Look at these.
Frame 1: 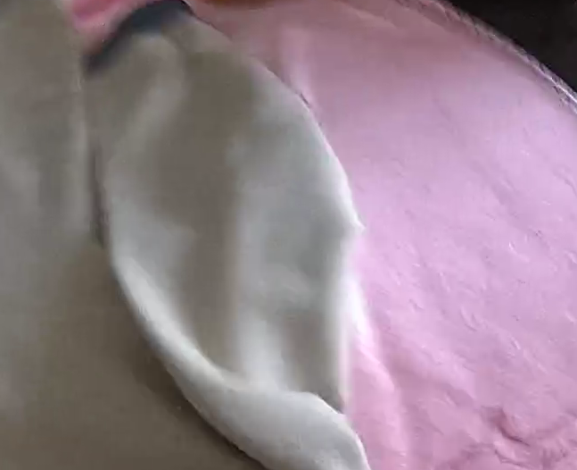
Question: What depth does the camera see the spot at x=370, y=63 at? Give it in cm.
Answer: 33.2 cm

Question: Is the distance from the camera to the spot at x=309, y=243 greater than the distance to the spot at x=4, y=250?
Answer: Nope

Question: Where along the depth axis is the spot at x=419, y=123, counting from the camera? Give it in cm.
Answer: 28.8 cm

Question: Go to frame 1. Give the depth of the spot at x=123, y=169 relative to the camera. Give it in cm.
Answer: 28.4 cm

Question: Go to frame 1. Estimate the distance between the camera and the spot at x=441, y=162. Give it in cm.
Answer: 26.5 cm

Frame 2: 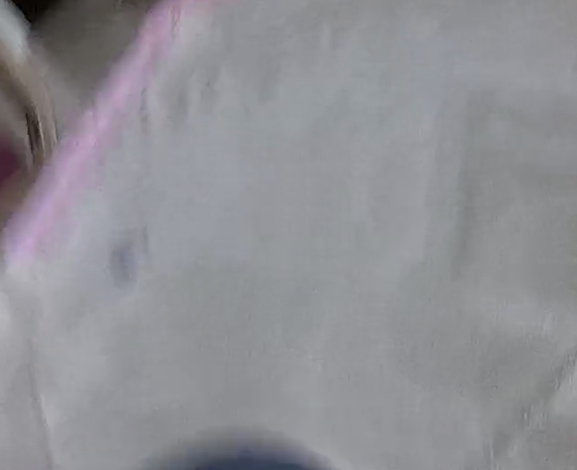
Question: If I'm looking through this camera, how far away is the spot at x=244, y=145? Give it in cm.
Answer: 40.4 cm

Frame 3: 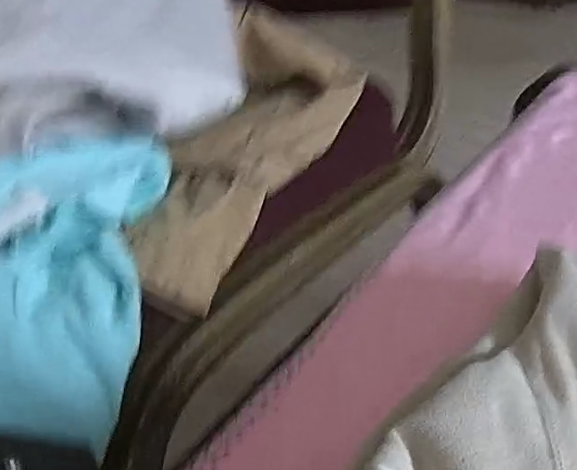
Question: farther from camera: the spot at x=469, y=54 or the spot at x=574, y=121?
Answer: The spot at x=469, y=54

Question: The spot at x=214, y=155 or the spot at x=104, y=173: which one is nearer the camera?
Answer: The spot at x=104, y=173

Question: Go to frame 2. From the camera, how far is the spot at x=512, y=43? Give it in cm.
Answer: 33.9 cm

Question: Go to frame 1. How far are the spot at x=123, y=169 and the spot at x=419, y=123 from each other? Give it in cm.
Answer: 13.0 cm

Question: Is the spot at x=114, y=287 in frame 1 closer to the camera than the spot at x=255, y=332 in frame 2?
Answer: Yep

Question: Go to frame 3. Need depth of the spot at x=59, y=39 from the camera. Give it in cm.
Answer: 27.2 cm

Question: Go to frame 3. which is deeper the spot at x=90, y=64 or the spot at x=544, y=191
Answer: The spot at x=544, y=191

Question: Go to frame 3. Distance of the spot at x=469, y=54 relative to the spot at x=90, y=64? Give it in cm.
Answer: 160.9 cm

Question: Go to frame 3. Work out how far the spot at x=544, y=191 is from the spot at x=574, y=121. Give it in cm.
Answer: 11.5 cm

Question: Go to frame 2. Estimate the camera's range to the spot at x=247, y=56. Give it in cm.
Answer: 50.4 cm

